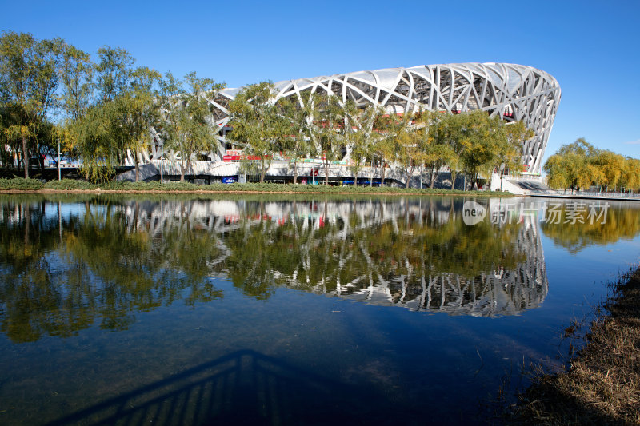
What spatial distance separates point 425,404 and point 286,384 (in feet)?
4.39

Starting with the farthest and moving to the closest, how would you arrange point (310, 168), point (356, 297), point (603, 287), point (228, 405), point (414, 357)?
point (310, 168) → point (603, 287) → point (356, 297) → point (414, 357) → point (228, 405)

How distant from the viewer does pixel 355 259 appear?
1019 cm

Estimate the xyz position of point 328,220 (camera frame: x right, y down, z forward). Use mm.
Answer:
(393, 337, 19453)

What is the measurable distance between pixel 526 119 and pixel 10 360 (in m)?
86.6

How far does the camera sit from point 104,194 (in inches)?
1457

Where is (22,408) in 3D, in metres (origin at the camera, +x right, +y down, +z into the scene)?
(-2.60, 1.71, 3.62)

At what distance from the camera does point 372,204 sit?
3269 cm

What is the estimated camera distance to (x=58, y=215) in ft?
62.2

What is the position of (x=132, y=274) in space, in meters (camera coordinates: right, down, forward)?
(-3.67, 1.20, 8.12)

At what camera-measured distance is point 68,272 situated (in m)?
8.23

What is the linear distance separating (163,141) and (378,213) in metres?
31.7

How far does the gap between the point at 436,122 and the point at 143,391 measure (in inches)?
2205

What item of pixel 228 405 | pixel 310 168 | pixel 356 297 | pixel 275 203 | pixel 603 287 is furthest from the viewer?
pixel 310 168

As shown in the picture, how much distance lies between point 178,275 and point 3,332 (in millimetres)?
3230

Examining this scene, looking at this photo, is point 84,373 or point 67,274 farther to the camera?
point 67,274

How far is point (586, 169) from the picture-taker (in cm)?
6022

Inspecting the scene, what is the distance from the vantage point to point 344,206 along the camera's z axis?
28844mm

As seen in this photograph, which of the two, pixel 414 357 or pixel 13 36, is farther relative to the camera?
pixel 13 36

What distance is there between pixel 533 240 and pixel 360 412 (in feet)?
44.9

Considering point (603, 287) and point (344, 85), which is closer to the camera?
point (603, 287)

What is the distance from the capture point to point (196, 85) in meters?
43.0

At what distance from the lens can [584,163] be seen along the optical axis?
63.0 meters
